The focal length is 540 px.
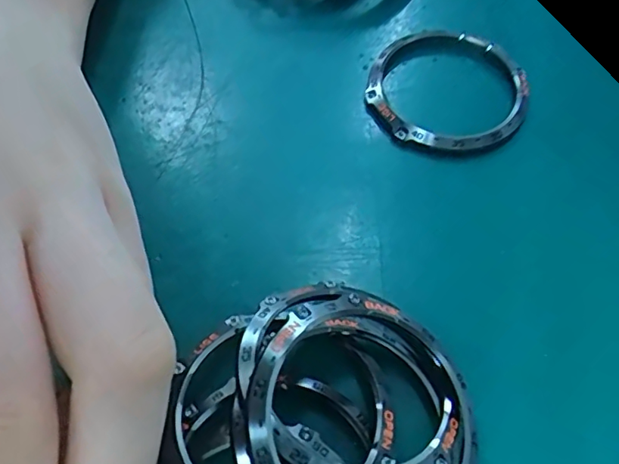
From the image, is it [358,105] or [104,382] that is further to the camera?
[358,105]

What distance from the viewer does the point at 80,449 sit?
87 millimetres

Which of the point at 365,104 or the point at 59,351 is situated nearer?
the point at 59,351

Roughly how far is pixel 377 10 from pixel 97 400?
0.497 feet

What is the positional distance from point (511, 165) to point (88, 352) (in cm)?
8.5

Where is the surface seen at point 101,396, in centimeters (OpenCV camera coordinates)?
(-3.3, 2.6, 8.4)

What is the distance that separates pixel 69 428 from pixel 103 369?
0.044ft

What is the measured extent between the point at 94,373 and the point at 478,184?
0.097 metres

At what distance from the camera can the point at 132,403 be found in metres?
0.084

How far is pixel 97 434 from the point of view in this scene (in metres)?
0.086

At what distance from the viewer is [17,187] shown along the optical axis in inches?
3.49

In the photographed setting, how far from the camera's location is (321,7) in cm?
18.6

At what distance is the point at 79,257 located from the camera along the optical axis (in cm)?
8.9

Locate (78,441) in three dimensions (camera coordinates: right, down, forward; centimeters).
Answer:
(-3.7, 3.4, 8.7)

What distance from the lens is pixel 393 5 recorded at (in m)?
0.183

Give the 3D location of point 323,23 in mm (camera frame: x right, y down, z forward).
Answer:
(5, -72, 185)

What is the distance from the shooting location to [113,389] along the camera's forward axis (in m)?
0.083

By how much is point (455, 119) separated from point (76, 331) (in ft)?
0.449

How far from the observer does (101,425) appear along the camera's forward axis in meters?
0.085

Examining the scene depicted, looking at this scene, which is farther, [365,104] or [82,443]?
[365,104]
